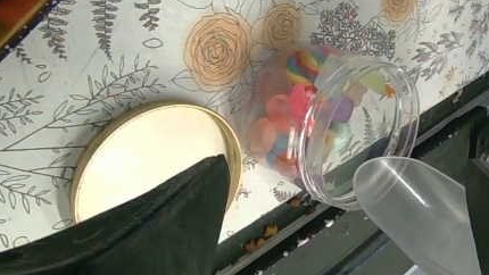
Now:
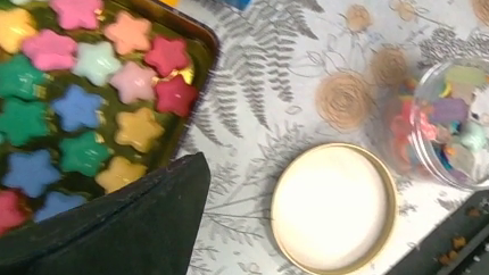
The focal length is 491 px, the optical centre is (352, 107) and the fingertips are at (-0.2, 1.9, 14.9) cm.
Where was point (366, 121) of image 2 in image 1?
[235, 83]
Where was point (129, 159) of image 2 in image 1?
out of view
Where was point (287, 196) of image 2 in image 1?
[104, 154]
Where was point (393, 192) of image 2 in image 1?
[239, 174]
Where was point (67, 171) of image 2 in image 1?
out of view
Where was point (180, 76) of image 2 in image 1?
out of view
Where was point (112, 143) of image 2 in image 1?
out of view
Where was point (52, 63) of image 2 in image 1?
out of view
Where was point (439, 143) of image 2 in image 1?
[313, 141]
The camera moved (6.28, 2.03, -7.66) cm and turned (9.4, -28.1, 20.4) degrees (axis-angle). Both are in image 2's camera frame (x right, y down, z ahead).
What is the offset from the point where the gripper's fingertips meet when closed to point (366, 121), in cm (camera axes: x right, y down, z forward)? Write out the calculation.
Same point in image 1: (235, 83)
Lens distortion: small
Corrected for the turn = (235, 83) rotated by (-9.4, 28.1, -20.4) degrees = (490, 163)
Parallax in x = 490 - 366 = 124 px
Pixels from centre = 490 - 352 = 138 px
Depth = (focal length * move right - pixels from centre * move ahead) / parallax = (491 * 6.28 - 138 * (-7.66)) / 124 = (3083.48 - (-1057.08)) / 124 = 4140.56 / 124 = 33.4 cm
Right of the camera = (x - centre x) * depth / focal length = (366 - 352) * 33.4 / 491 = 1.0 cm
Down from the camera = (y - centre y) * depth / focal length = (121 - 107) * 33.4 / 491 = 1.0 cm
From the fingertips = (right, down, depth) - fingertips = (1.0, 1.0, 33.4) - (-0.2, 1.9, 14.9) = (1.2, -0.9, 18.5) cm
Between the fingers? no
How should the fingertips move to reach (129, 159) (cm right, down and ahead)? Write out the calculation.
Same point in image 1: out of view, so can't triangulate
Depth by eye: about 26.6 cm
Right of the camera = (x - centre x) * depth / focal length = (129 - 352) * 26.6 / 491 = -12.1 cm
Down from the camera = (y - centre y) * depth / focal length = (159 - 107) * 26.6 / 491 = 2.8 cm
From the fingertips = (right, down, depth) - fingertips = (-12.1, 2.8, 26.6) - (-0.2, 1.9, 14.9) = (-11.9, 0.9, 11.7) cm
Between the fingers? no
